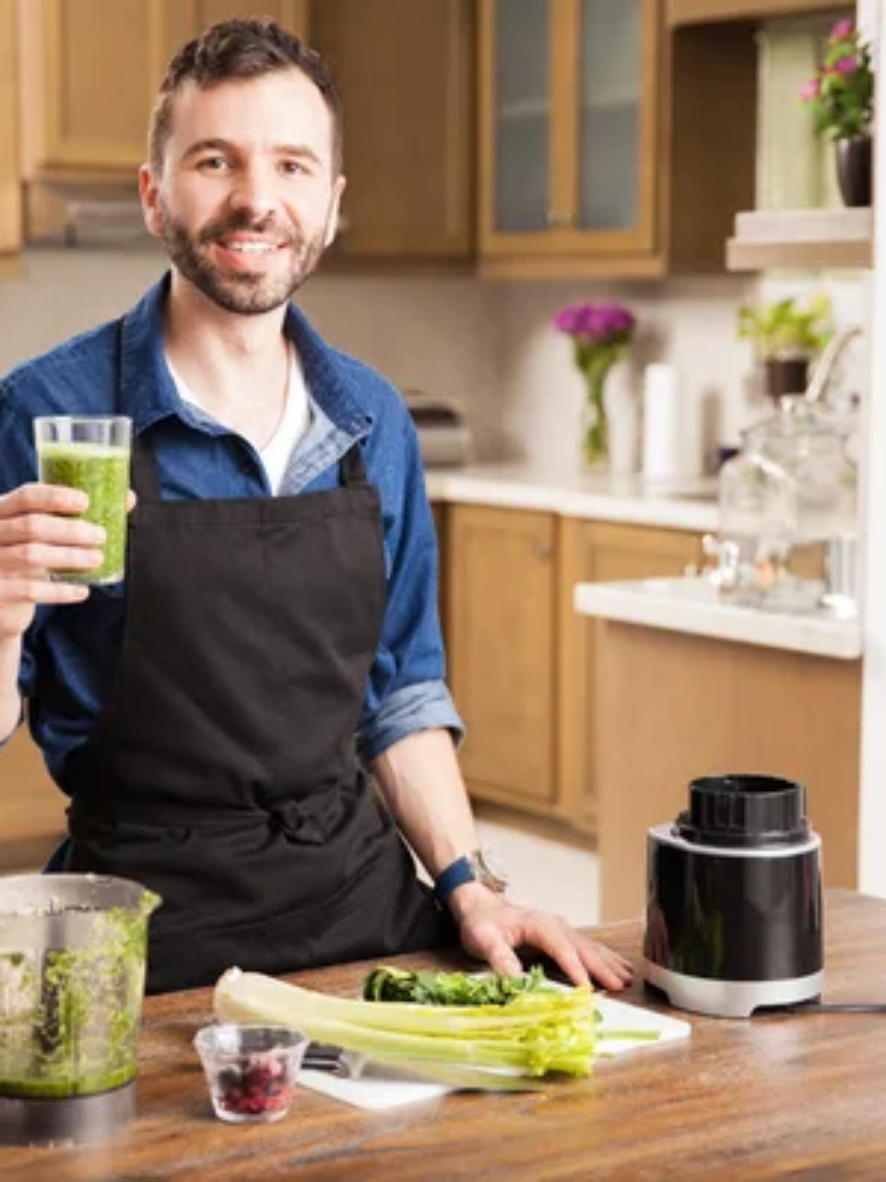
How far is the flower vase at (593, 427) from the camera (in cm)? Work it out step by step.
Edges: (595, 373), (595, 471)
Physical span ≈ 27.1 cm
Span in the image = 471 − 373 = 98 px
Focal length ≈ 2230 px
Depth = focal length × physical span ÷ span in the image = 2230 × 27.1 ÷ 98 = 616.7 cm
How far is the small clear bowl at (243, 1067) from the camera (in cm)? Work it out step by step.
Edges: (193, 1045), (307, 1045)
Physical span ≈ 7.3 cm
Span in the image = 307 − 193 = 114 px
Depth = focal length × physical span ÷ span in the image = 2230 × 7.3 ÷ 114 = 142.8 cm
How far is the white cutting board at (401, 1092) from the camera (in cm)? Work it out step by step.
Edges: (316, 1092), (670, 1015)
Physical span ≈ 24.2 cm
Span in the image = √((670 − 316)² + (1092 − 1015)²) = 362 px
Depth = focal length × physical span ÷ span in the image = 2230 × 24.2 ÷ 362 = 149.1 cm
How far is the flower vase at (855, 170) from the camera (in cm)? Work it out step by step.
Edges: (855, 135), (855, 208)
Physical span ≈ 11.3 cm
Span in the image = 208 − 135 = 73 px
Depth = focal length × physical span ÷ span in the image = 2230 × 11.3 ÷ 73 = 345.2 cm
